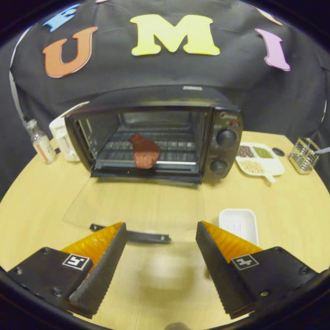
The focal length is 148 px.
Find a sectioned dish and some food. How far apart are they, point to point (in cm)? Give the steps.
Sectioned dish: at (259, 158), depth ≈ 37.6 cm
Food: at (144, 150), depth ≈ 33.4 cm
Difference across the image ≈ 33.3 cm
Depth difference = 37.6 - 33.4 = 4.2 cm
Straight-line distance = sqrt(difference across the image^2 + depth difference^2) = sqrt(33.3^2 + 4.2^2) = 33.6 cm
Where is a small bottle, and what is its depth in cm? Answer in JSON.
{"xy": [41, 145], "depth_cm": 37.7}
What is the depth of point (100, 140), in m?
0.36
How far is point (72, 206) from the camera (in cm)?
29.1
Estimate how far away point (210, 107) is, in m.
0.21
